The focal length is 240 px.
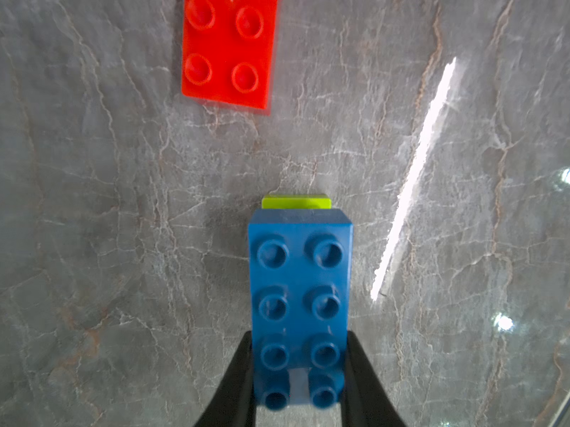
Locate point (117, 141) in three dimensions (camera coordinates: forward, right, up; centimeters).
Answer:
(9.7, -6.6, 2.7)

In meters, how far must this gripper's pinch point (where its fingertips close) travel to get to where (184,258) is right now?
0.060

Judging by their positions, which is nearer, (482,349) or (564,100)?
(564,100)

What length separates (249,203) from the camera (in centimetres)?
10.4

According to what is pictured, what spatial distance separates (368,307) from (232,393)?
0.253ft

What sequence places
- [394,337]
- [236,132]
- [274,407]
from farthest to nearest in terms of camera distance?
[394,337] > [236,132] > [274,407]

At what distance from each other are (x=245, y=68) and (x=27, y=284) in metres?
0.129

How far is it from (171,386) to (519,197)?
19.2cm

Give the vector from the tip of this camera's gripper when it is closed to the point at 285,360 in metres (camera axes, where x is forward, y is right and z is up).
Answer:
(-0.023, -0.004, 0.008)

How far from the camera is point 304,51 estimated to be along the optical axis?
9.0cm

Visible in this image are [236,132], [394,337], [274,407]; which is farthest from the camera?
[394,337]

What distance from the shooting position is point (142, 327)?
0.387 feet

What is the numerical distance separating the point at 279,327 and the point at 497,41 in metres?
0.131

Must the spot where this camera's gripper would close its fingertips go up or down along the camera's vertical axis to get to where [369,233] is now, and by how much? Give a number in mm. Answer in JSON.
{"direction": "up", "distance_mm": 41}

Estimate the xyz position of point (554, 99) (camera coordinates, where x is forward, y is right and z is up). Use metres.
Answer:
(0.095, 0.115, 0.046)

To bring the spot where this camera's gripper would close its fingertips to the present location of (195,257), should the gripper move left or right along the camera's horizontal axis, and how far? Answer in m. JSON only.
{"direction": "left", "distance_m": 0.045}

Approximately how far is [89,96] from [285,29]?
3.04 inches

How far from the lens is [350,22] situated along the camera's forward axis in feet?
0.289

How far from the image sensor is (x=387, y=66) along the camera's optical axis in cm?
9.2

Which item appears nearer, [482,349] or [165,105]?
[165,105]

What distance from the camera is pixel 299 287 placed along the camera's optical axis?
71 millimetres

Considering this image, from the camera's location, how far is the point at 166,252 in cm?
10.9

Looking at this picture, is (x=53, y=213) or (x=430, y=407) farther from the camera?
(x=430, y=407)

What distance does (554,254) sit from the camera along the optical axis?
4.46 inches

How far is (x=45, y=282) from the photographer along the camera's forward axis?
0.111 meters

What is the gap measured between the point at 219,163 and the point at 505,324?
166 millimetres

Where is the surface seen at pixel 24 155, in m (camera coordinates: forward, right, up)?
(0.097, -0.101, 0.021)
